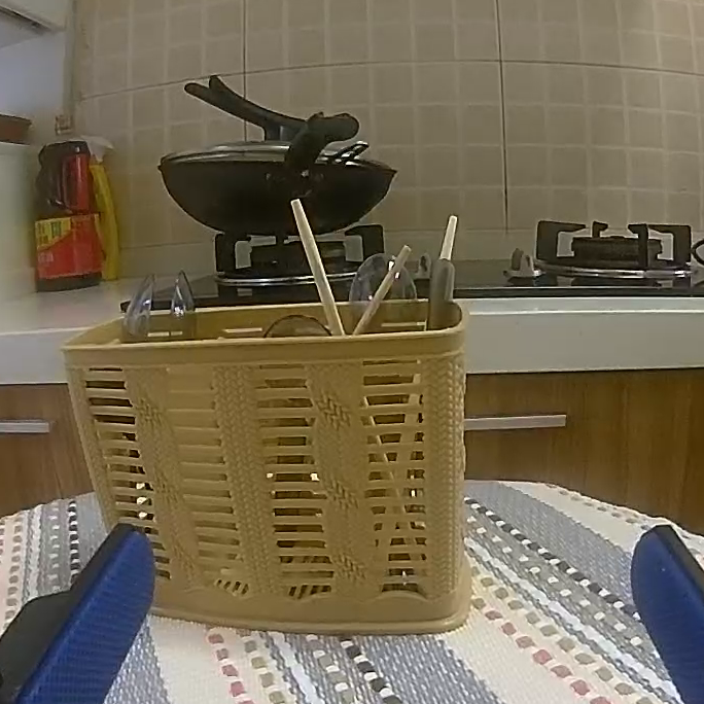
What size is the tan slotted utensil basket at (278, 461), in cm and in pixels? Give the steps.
Actual size ≈ 16.1 cm
Edges: (264, 305), (271, 628)
Size in pixels = sqrt((271 - 264)^2 + (628 - 305)^2) = 323 px
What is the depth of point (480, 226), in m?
1.06
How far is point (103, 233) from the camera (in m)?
0.99
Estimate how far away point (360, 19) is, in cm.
98.3
